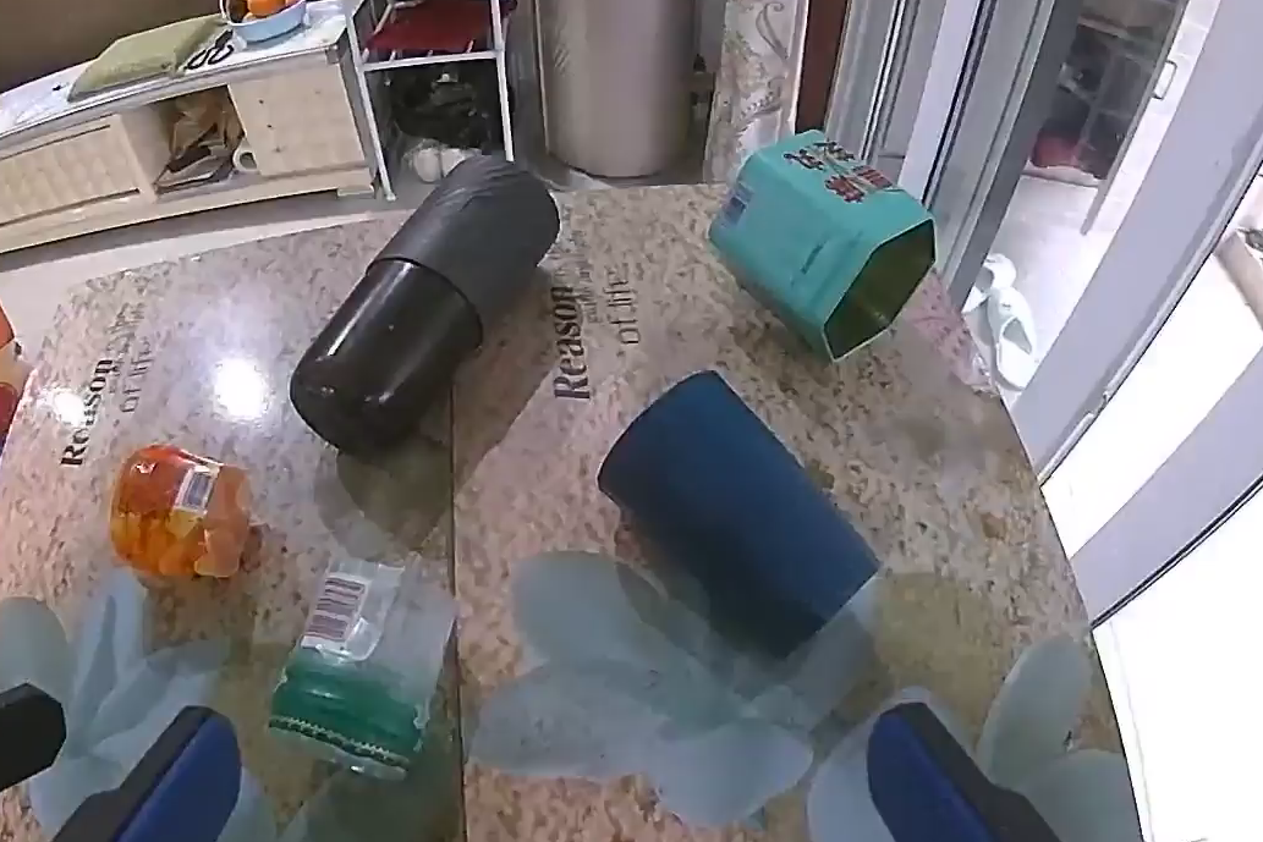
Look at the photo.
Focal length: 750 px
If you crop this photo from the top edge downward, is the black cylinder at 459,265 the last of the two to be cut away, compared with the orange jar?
no
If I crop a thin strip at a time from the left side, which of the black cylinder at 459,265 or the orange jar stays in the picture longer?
the black cylinder
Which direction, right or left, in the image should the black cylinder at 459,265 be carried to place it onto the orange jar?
left
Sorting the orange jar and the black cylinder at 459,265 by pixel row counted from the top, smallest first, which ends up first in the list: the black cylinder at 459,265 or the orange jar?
the black cylinder
